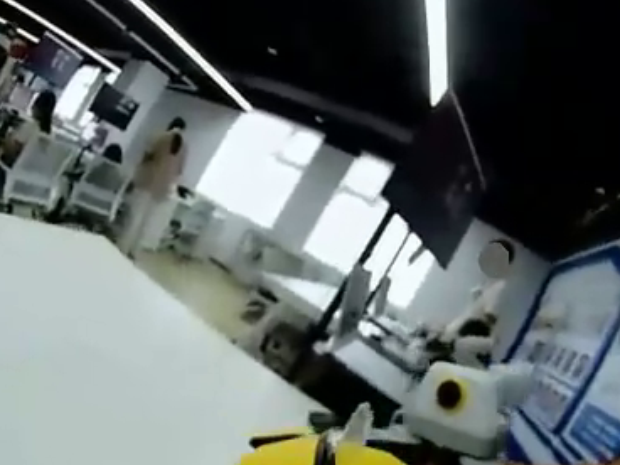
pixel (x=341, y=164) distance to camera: 4.8 m.
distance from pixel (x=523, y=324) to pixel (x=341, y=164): 3.1 m.
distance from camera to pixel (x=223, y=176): 5.1 m.
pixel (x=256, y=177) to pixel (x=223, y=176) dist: 0.5 m.
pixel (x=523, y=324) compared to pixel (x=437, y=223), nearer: Pixel (x=437, y=223).
